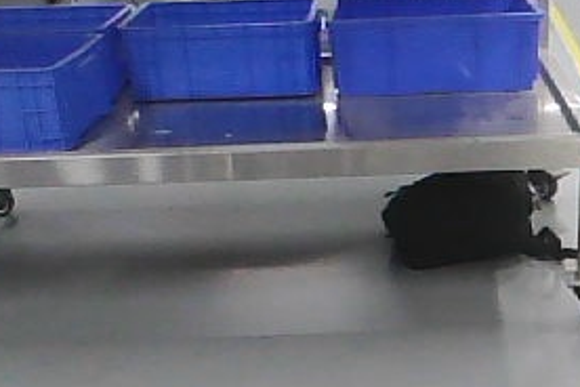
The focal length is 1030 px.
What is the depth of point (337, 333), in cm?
201.3
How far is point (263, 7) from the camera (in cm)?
235.9
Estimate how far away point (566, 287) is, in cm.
216.4
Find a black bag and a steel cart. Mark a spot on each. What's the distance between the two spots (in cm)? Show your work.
Black bag: at (461, 215), depth ≈ 223.2 cm
Steel cart: at (219, 165), depth ≈ 186.9 cm
Offset across the image ≈ 46.7 cm
Depth offset = 223.2 − 186.9 = 36.3 cm
Total distance = √(offset across the image² + depth offset²) = √(46.7² + 36.3²) = 59.1 cm
